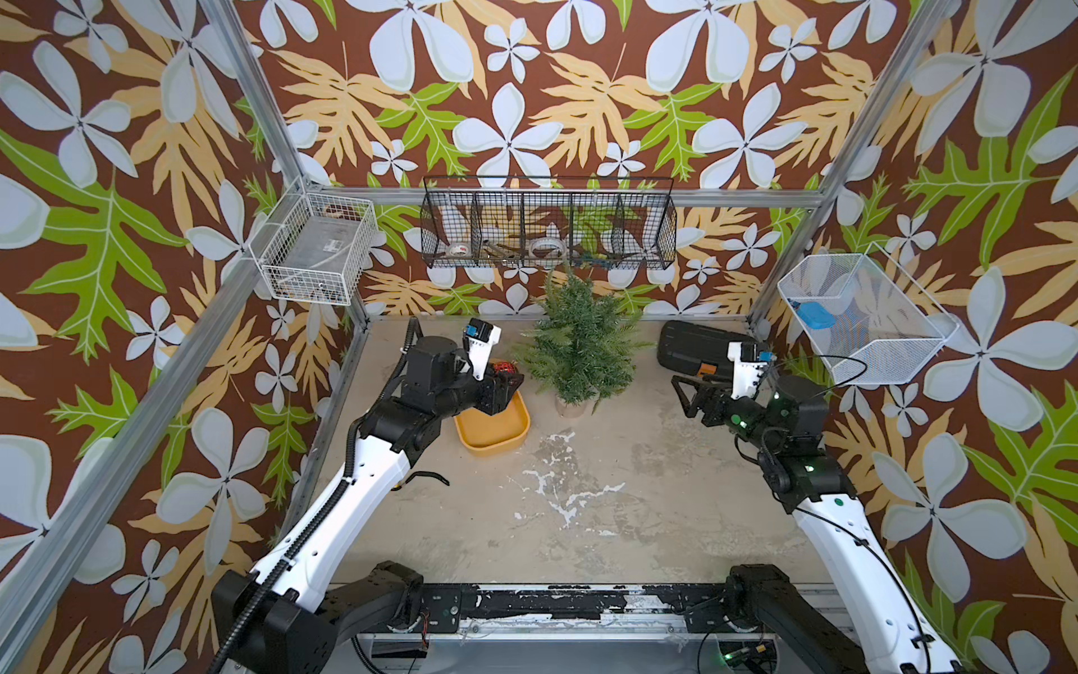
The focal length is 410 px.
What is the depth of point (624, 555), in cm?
82.1
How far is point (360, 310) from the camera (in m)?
1.223
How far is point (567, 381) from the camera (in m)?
0.802
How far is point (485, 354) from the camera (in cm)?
65.3
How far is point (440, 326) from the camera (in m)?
1.235
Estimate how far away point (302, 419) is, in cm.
97.6
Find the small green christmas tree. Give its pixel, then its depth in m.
(574, 324), 0.780 m
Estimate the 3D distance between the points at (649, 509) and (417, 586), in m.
0.485
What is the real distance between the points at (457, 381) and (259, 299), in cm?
49.3
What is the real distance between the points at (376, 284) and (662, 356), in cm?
81.4
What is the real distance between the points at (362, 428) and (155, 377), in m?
0.337
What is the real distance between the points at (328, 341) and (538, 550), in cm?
75.1
